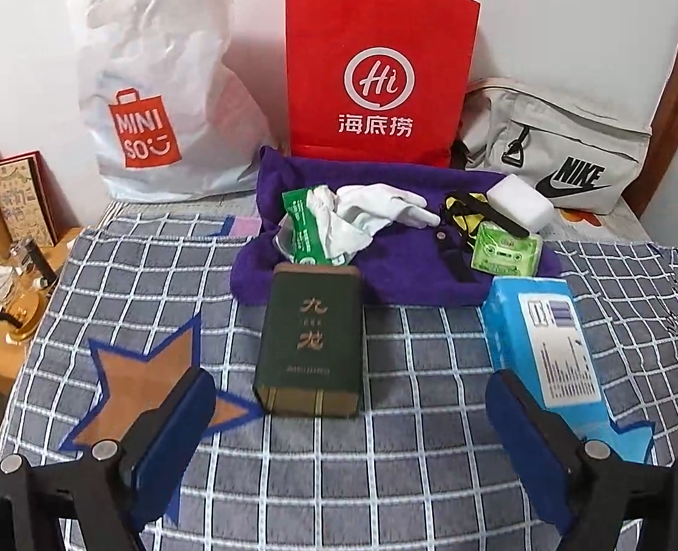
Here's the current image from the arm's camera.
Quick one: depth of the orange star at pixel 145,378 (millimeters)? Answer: 304 millimeters
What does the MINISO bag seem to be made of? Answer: It seems to be made of thin plastic.
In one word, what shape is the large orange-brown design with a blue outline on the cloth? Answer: Star
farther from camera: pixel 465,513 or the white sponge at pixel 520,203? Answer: The white sponge at pixel 520,203
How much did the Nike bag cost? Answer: Can't tell from the photo.
